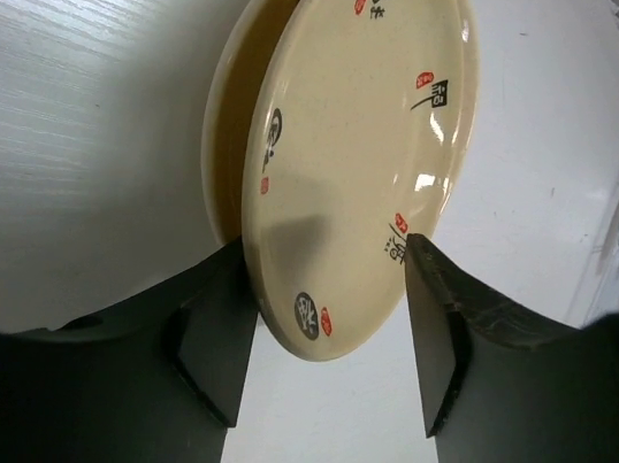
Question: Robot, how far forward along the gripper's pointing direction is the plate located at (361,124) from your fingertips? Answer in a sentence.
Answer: Measured along the approach axis, the fingertips are short of the plate located at (361,124) by 5.3 cm.

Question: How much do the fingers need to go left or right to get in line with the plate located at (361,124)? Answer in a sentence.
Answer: The lateral move that lines the hand up with the plate located at (361,124) is 1.0 cm to the right.

